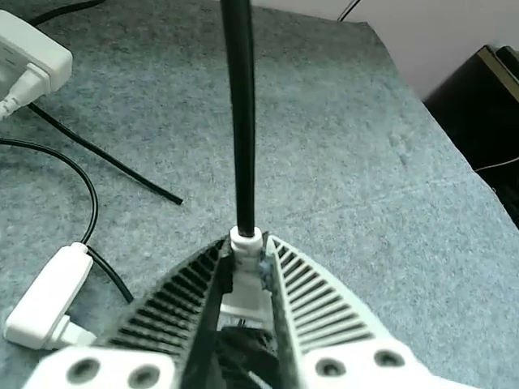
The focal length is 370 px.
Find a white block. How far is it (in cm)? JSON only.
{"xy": [48, 299], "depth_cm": 18.3}
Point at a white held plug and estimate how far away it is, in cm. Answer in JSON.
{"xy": [244, 294], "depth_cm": 13.3}
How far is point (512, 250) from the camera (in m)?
0.471
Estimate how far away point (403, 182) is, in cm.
43.9
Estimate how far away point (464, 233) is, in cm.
44.0
